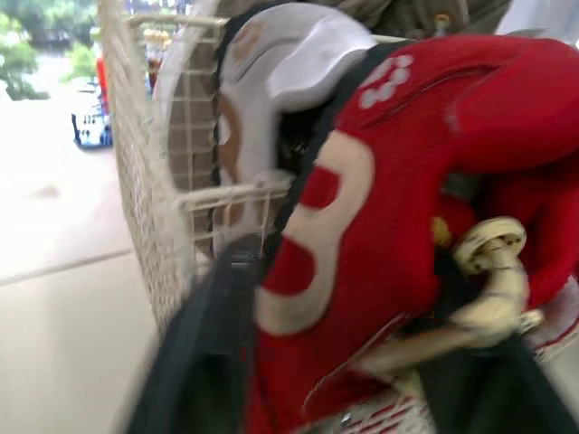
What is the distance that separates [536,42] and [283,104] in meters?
0.065

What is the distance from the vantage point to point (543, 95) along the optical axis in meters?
0.068

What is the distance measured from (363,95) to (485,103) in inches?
1.09

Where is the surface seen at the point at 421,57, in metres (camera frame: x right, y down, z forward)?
(0.029, -0.036, 0.080)

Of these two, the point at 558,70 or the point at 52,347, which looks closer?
the point at 558,70

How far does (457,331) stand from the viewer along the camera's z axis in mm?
65

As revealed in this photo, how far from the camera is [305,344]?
8.6 centimetres

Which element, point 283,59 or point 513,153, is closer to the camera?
point 513,153

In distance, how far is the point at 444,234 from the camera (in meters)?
0.081

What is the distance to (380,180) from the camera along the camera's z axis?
75 mm

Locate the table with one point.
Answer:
(63,326)

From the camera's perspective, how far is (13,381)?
17.8 cm

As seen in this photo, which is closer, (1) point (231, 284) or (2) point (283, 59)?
(1) point (231, 284)

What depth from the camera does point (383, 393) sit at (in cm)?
8.3

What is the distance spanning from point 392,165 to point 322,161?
0.77 inches

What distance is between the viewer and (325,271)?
0.270 ft

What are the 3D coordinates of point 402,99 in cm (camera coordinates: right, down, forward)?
(2.4, -2.5, 7.7)
